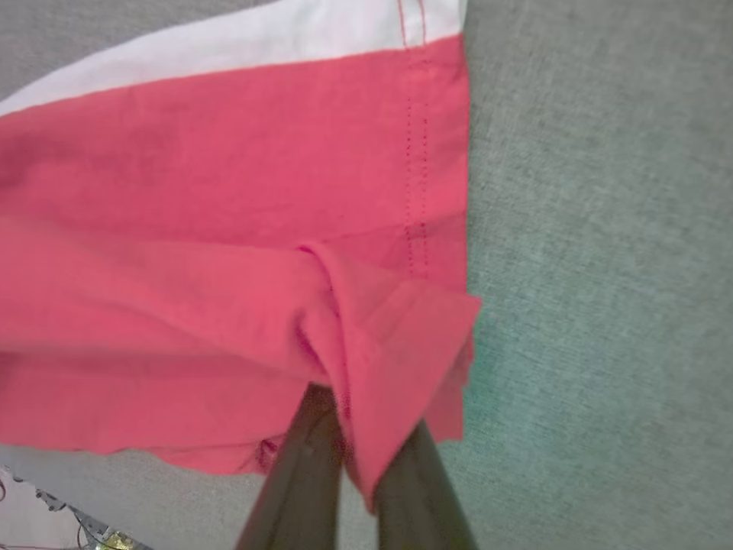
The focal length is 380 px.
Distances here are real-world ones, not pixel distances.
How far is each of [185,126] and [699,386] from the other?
198 mm

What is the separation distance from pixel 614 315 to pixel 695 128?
0.186 ft

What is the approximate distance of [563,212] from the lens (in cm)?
11.8

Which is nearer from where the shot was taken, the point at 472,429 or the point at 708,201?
the point at 708,201

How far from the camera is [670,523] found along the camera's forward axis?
0.132 metres

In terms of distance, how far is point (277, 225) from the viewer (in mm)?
139

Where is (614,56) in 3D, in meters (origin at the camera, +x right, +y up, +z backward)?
(0.069, 0.061, -0.108)

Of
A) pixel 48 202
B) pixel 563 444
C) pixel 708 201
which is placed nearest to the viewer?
pixel 708 201

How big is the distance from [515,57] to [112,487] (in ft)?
0.966

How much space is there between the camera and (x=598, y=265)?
0.118 m

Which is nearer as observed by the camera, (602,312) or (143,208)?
(602,312)

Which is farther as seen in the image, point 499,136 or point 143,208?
point 143,208

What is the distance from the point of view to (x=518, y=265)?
0.404 ft

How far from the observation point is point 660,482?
0.423 ft

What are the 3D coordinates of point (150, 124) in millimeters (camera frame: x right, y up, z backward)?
(-81, 56, -141)

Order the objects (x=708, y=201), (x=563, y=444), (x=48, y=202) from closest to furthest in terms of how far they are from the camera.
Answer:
(x=708, y=201) < (x=563, y=444) < (x=48, y=202)

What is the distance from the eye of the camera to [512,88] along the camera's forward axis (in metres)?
0.115

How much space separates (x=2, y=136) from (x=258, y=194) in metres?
0.115

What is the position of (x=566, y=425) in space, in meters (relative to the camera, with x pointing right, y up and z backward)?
(0.071, -0.053, -0.131)

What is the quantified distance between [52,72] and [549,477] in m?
0.250

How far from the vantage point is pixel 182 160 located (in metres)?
0.144

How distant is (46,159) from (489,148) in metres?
0.175

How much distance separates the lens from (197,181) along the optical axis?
145mm
